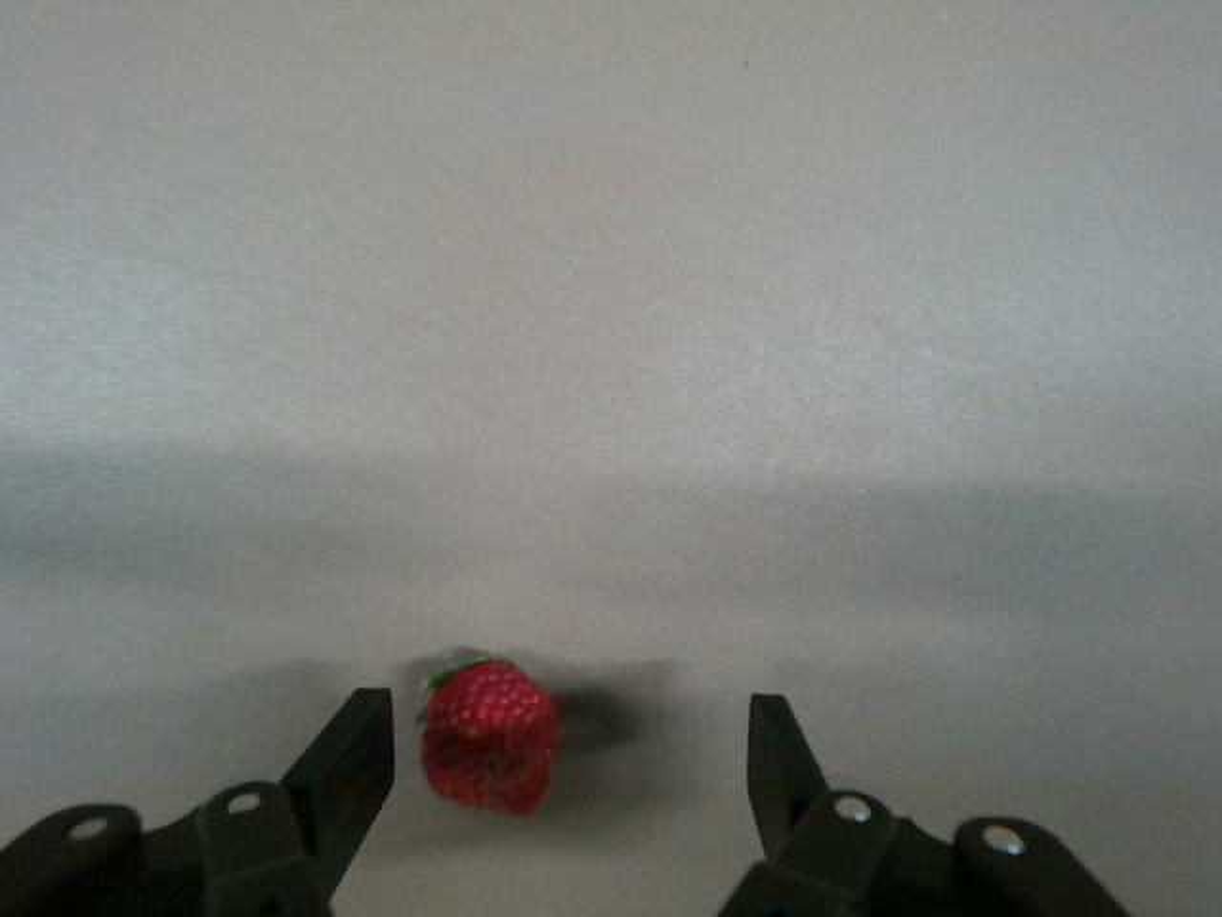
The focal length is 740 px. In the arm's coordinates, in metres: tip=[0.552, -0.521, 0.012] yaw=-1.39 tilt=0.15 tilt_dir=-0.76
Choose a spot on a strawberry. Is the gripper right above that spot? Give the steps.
Strawberry: pixel (489, 740)
Where the gripper would land: (567, 726)
Gap right in the picture ≈ -0.017 m
Gap up in the picture ≈ 0.003 m
Picture right, in the arm's axes = (cos(yaw), sin(yaw)) = (cos(-1.39), sin(-1.39)) = (0.180, -0.984)
Picture up, in the arm's axes = (-sin(yaw), cos(yaw)) = (0.984, 0.180)
Move = gap right × picture right + gap up × picture up = -0.017 × (0.180, -0.984) + 0.003 × (0.984, 0.180) = (0.000, 0.017) m
Goal = tip + move = (0.552, -0.521) + (0.000, 0.017) = (0.552, -0.504) m
Length of the move = √(0.000² + 0.017²) = 0.017 m
Lined up (within 0.02 m)? 0.017 < 0.02, so yes
